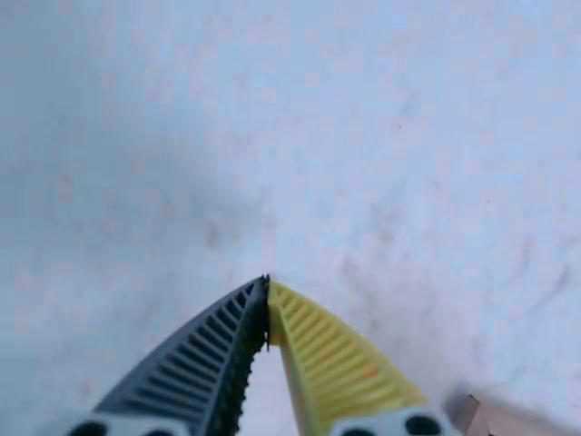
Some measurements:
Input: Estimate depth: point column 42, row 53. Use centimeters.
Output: 15
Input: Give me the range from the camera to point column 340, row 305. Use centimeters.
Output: 16
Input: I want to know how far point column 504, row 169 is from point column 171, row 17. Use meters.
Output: 0.14
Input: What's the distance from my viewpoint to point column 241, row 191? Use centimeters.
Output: 15
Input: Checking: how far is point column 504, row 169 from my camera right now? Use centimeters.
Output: 16
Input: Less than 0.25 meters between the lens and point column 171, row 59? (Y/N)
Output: Y.
